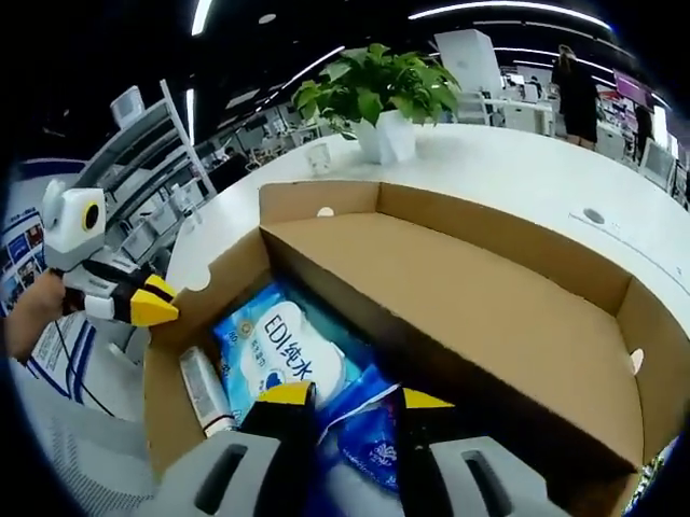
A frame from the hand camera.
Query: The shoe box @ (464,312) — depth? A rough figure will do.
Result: about 87 mm
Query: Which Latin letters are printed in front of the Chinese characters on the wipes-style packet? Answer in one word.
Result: EDI
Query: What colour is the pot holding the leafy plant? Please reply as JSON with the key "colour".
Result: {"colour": "white"}
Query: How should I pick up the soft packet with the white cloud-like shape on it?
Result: Grip it gently by its sides and lift it straight up so the soft wrapping isn't crushed or torn.
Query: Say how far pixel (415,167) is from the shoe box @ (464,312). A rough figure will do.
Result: about 437 mm
